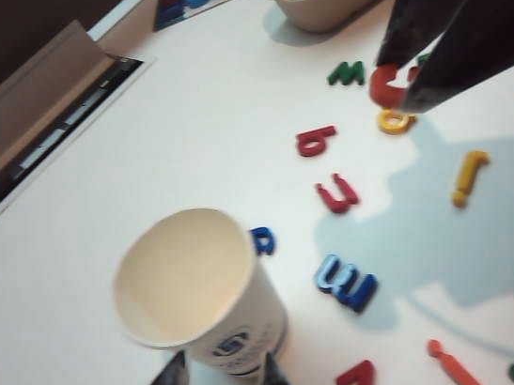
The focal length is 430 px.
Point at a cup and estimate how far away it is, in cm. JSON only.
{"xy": [194, 291], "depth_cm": 25.3}
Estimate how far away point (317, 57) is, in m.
0.399
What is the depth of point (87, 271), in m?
0.344
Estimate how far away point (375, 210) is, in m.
0.278
